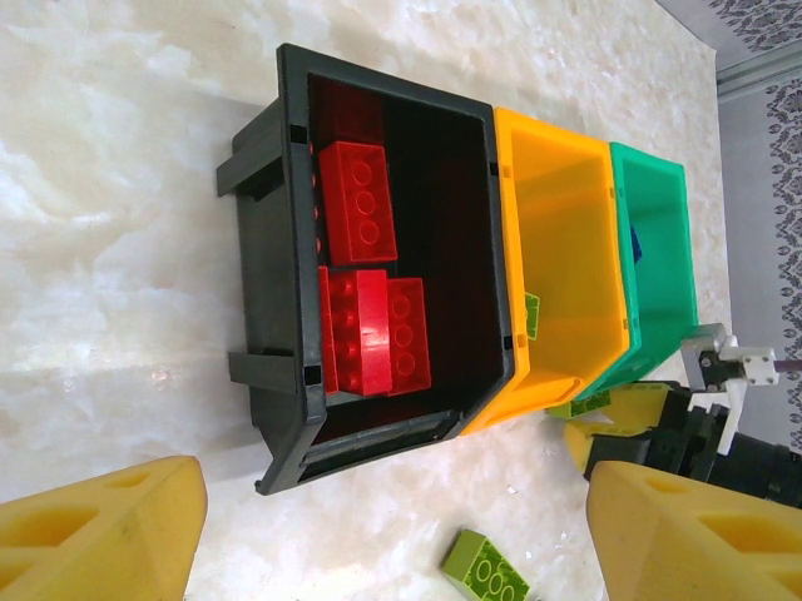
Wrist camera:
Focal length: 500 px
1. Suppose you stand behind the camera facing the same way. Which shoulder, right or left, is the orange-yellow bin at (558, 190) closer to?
right
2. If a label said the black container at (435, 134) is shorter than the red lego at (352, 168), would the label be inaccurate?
yes
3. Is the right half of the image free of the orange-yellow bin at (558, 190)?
no
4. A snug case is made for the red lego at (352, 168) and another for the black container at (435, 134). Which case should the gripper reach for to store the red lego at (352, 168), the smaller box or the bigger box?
the smaller box
